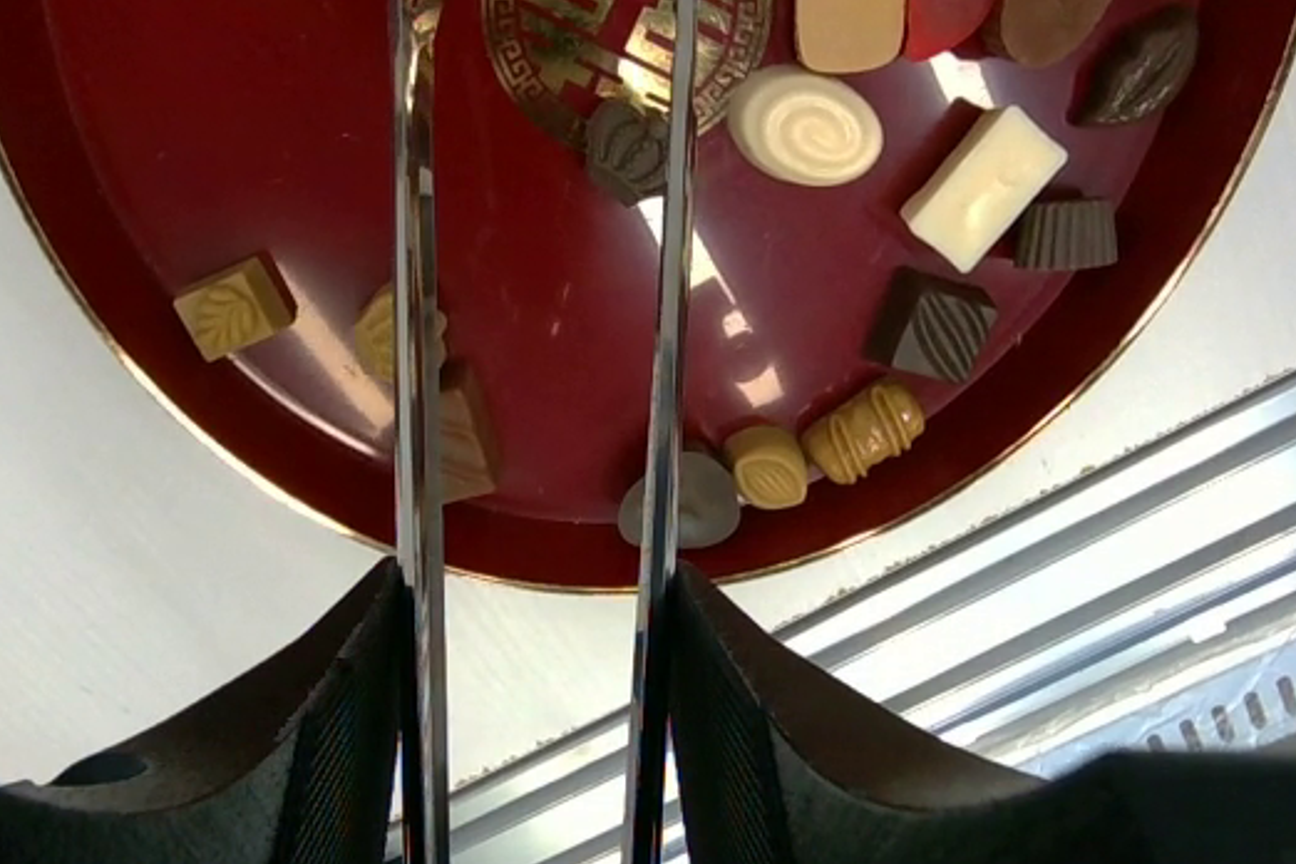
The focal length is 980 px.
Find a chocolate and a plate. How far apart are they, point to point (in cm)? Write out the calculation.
Chocolate: at (1145, 68), depth ≈ 23.3 cm
Plate: at (175, 31), depth ≈ 23.5 cm
Gap in the image plane ≈ 23.5 cm
Depth gap = 23.5 - 23.3 = 0.2 cm
Distance = √(gap in the image plane² + depth gap²) = √(23.5² + 0.2²) = 23.5 cm
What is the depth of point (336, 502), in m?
0.27
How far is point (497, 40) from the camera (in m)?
0.24
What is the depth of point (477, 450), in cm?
26.7
